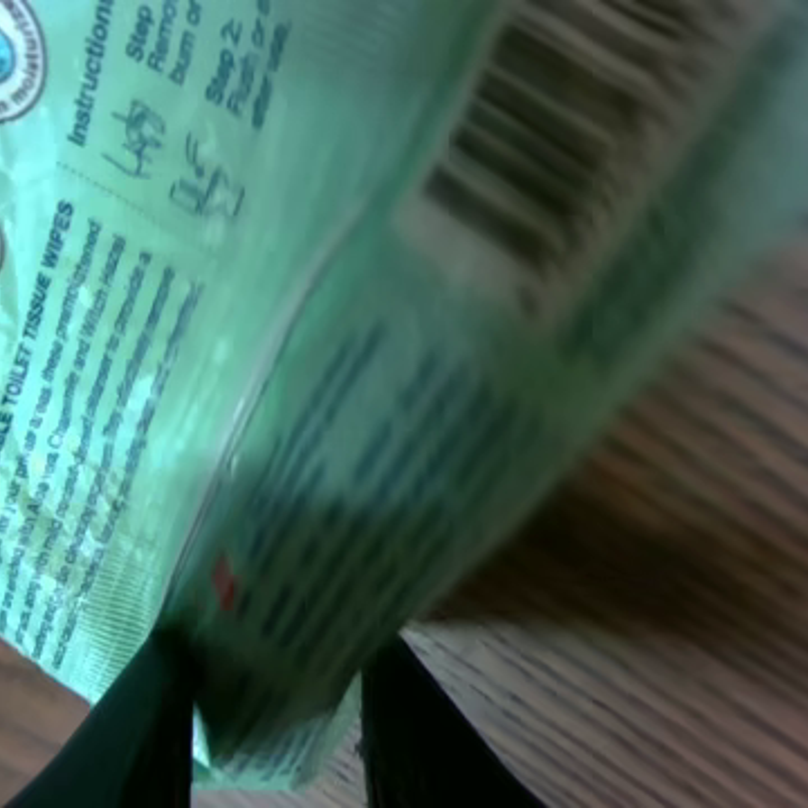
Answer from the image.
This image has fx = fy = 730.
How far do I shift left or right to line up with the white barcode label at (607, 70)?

30 millimetres to the right

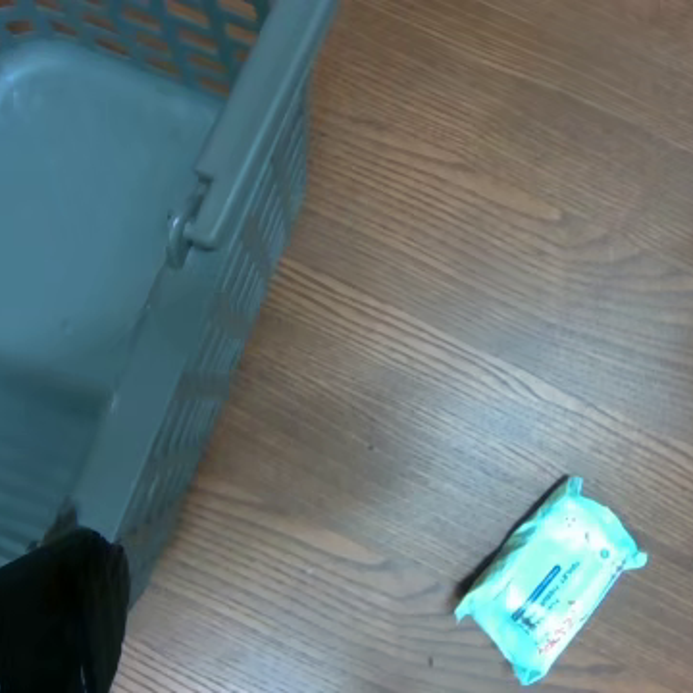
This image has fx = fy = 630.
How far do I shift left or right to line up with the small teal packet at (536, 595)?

80 millimetres to the right

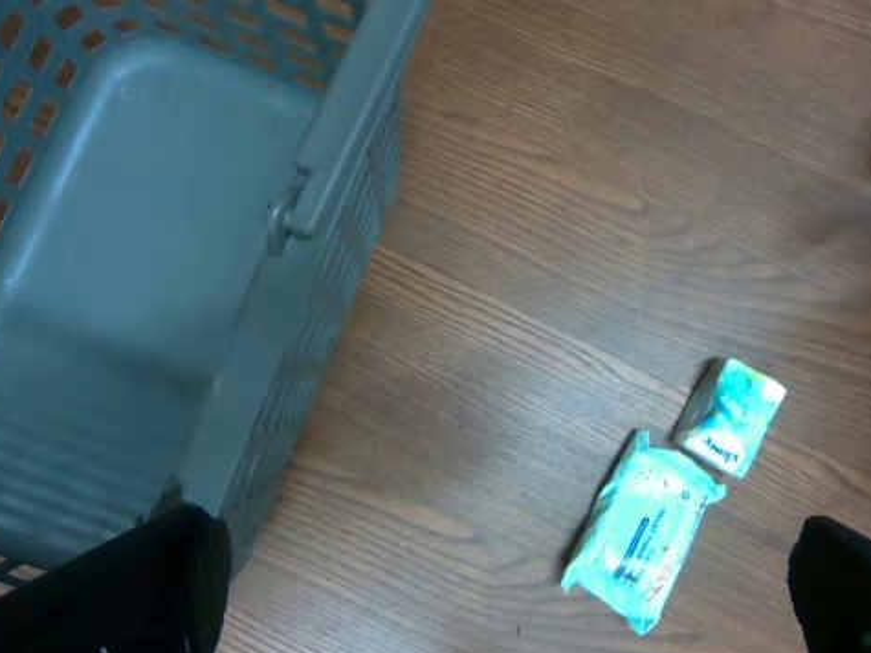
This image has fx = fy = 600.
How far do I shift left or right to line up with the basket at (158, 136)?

249 millimetres to the left

